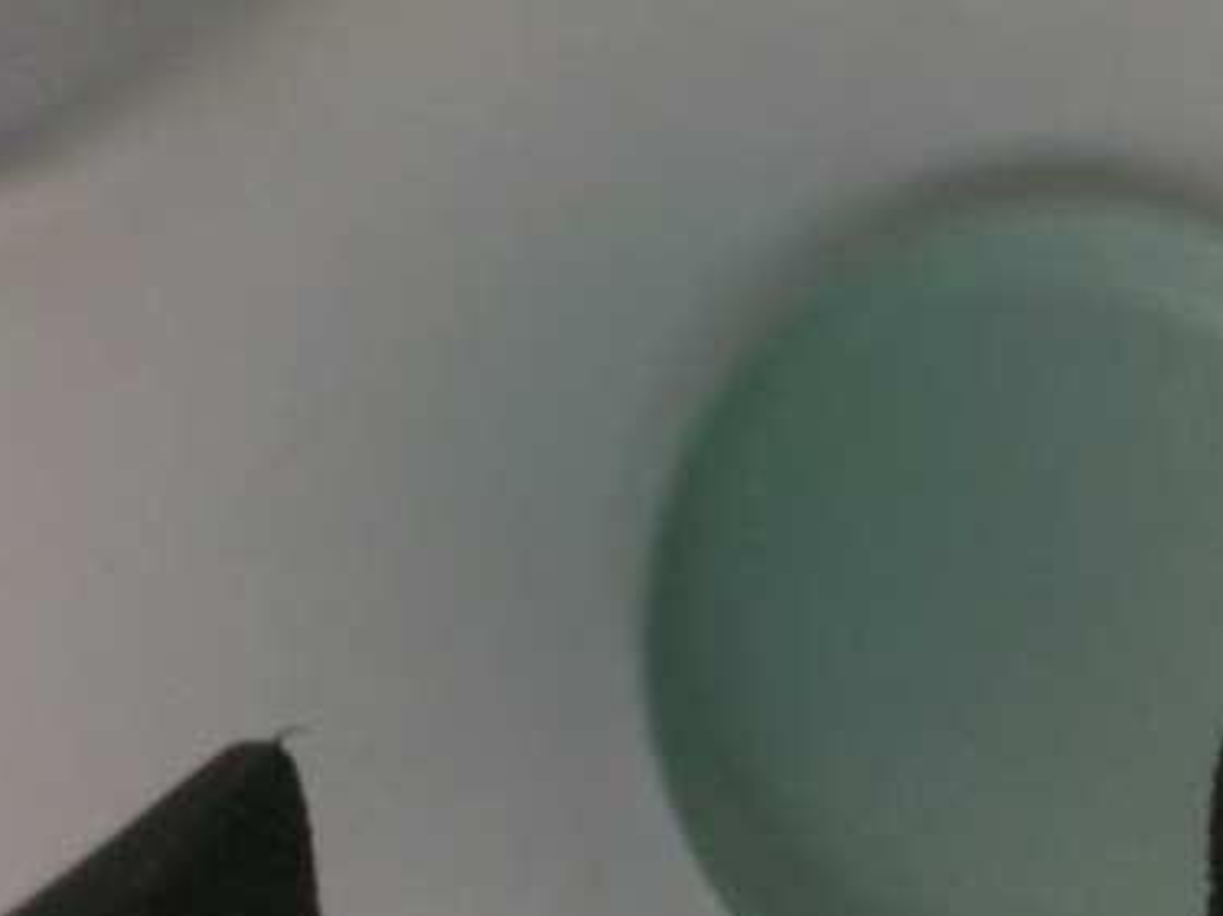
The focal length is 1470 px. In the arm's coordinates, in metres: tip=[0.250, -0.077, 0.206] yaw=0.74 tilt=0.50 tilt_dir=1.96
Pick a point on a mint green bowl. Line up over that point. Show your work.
Mint green bowl: pixel (1077, 594)
Where the gripper would land: (569, 707)
Gap right in the image ≈ 0.108 m
Gap up in the image ≈ 0.020 m
Image right, in the arm's axes = (cos(yaw), sin(yaw)) = (cos(0.74), sin(0.74)) = (0.738, 0.674)
Image up, in the arm's axes = (-sin(yaw), cos(yaw)) = (-0.674, 0.738)
Move = gap right × image right + gap up × image up = 0.108 × (0.738, 0.674) + 0.020 × (-0.674, 0.738) = (0.066, 0.088) m
New position = tip + move = (0.250, -0.077) + (0.066, 0.088) = (0.316, 0.011) m
Distance to move = √(0.066² + 0.088²) = 0.110 m
Lined up before the move (within 0.02 m)? 0.110 ≥ 0.02, so no
